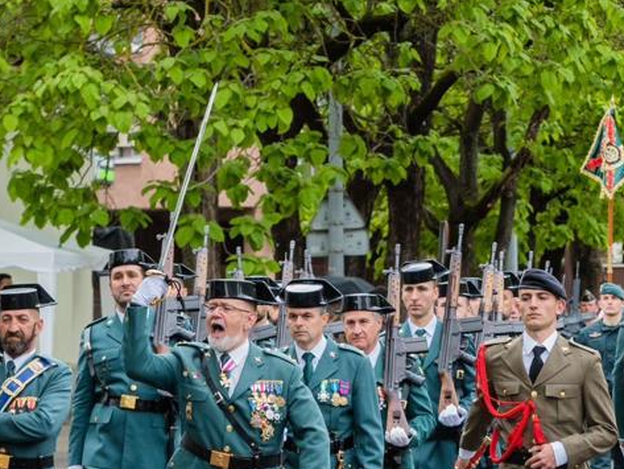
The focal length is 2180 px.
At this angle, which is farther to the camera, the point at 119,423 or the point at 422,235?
the point at 422,235

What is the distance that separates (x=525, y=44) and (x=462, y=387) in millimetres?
8669

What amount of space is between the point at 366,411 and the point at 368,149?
1405 cm

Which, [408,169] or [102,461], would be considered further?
[408,169]

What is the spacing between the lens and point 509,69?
2154 cm

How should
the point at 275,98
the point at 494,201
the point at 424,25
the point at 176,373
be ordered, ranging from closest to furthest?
1. the point at 176,373
2. the point at 275,98
3. the point at 424,25
4. the point at 494,201

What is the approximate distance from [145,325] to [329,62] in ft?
44.5

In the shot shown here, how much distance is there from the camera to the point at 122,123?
66.4 ft

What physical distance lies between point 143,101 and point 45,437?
1101cm

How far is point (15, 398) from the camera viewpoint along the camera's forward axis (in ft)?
32.4

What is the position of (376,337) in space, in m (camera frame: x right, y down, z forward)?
(0.36, 0.58, 12.22)

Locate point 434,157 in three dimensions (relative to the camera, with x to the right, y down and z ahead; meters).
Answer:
(1.42, -0.89, 25.33)

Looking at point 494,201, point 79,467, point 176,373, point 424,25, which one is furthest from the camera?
point 494,201

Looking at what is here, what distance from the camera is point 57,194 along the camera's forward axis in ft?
74.5

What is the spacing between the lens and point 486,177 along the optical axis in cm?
3054

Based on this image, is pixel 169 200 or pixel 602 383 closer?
pixel 602 383

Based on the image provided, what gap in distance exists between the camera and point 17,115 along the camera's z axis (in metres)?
20.7

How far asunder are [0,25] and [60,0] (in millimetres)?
1528

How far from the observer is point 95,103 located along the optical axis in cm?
2021

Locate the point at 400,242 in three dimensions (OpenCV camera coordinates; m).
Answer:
(1.07, 0.09, 26.35)

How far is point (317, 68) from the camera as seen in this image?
2165 centimetres

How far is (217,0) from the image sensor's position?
22.1 meters

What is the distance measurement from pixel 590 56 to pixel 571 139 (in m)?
9.35
